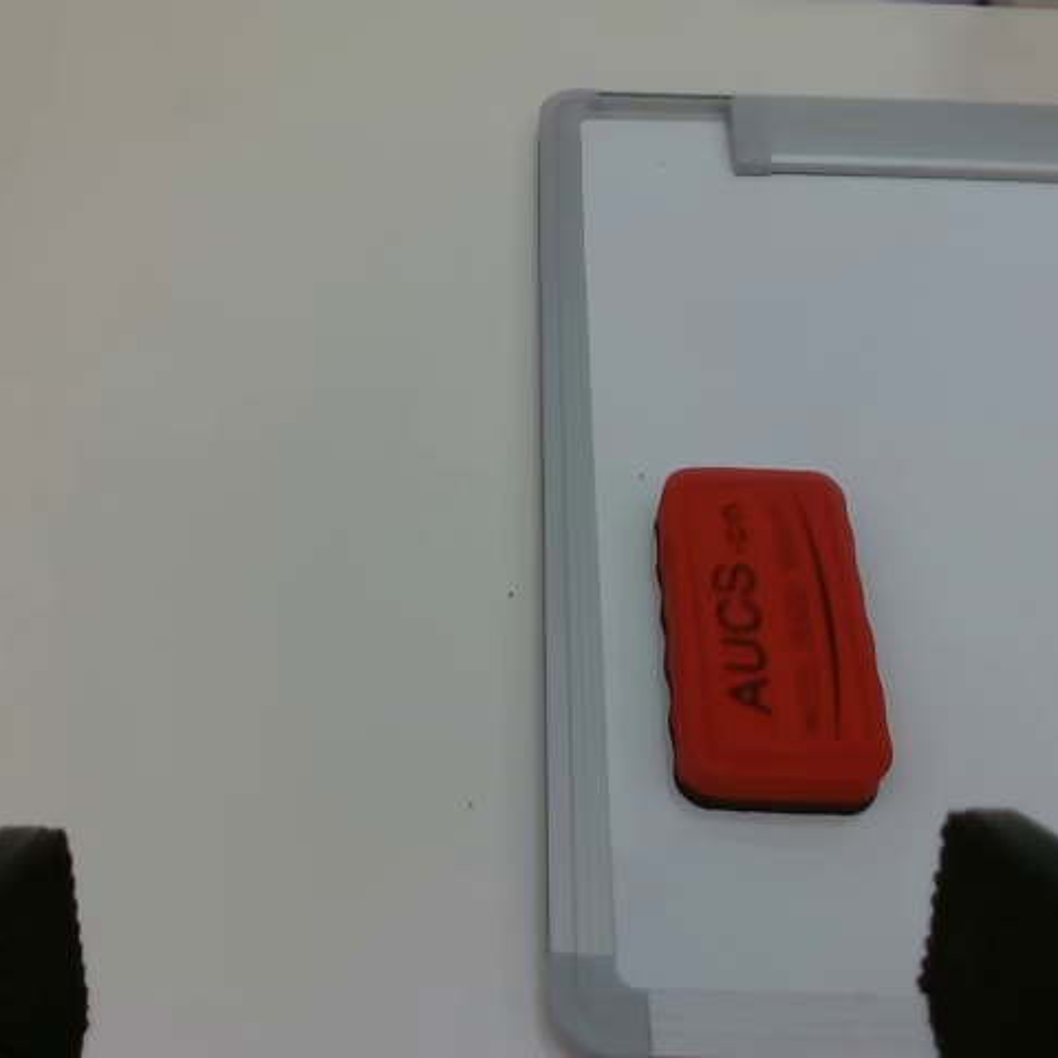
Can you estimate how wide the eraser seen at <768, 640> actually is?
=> 5.9 cm
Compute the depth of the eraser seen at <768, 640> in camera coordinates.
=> 38.6 cm
